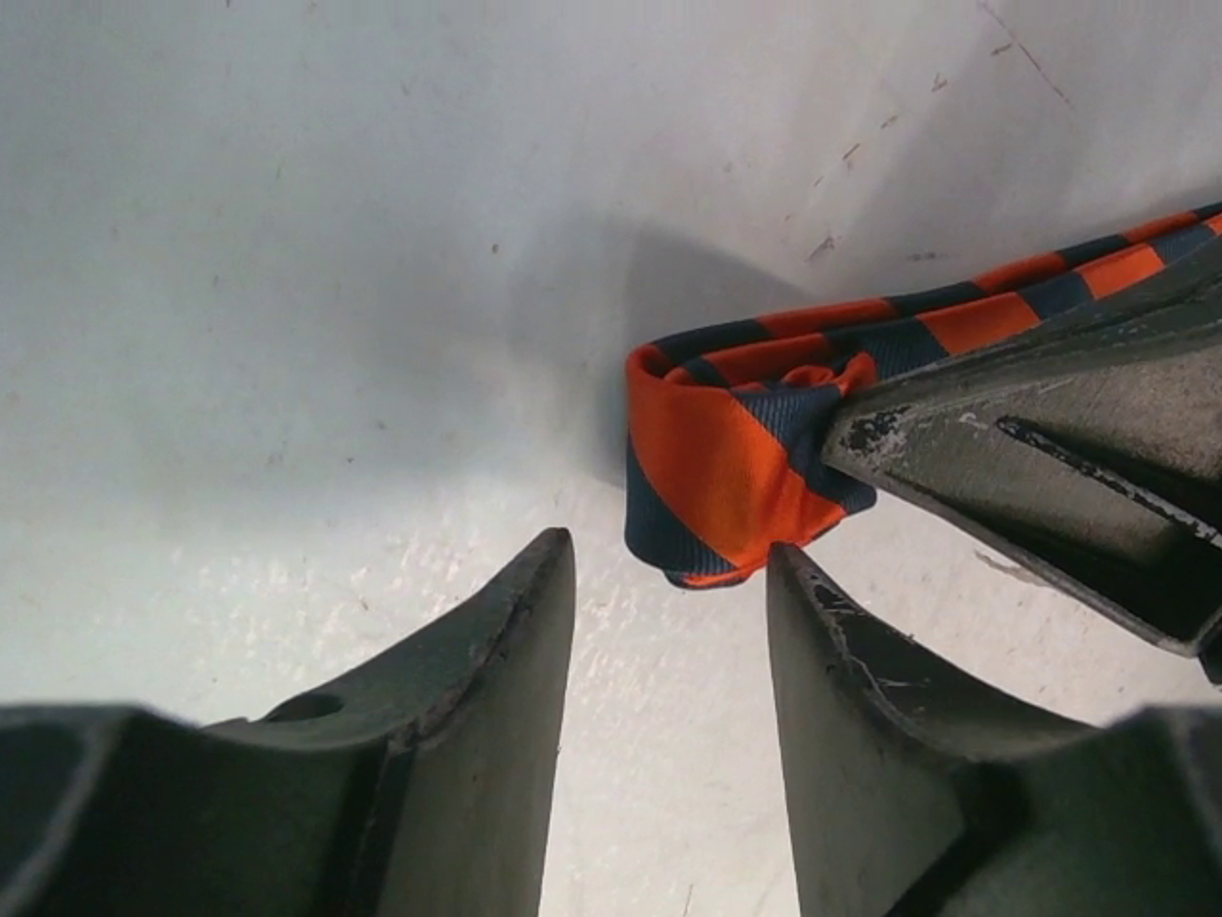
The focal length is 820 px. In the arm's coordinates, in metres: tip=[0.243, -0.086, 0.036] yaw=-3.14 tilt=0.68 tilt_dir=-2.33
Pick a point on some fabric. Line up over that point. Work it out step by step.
Fabric: pixel (736, 383)
Spot straight below the gripper: (630, 526)
Error right in the picture ≈ 0.026 m
Error up in the picture ≈ 0.024 m
Picture right, in the arm's axes = (cos(yaw), sin(yaw)) = (cos(-3.14), sin(-3.14)) = (-1.000, -0.002)
Picture up, in the arm's axes = (-sin(yaw), cos(yaw)) = (0.002, -1.000)
Move = error right × picture right + error up × picture up = 0.026 × (-1.000, -0.002) + 0.024 × (0.002, -1.000) = (-0.026, -0.024) m
Target = tip + move = (0.243, -0.086) + (-0.026, -0.024) = (0.217, -0.110) m
Distance to move = √((-0.026)² + (-0.024)²) = 0.035 m
Lined up already (within 0.02 m)? 0.035 ≥ 0.02, so no
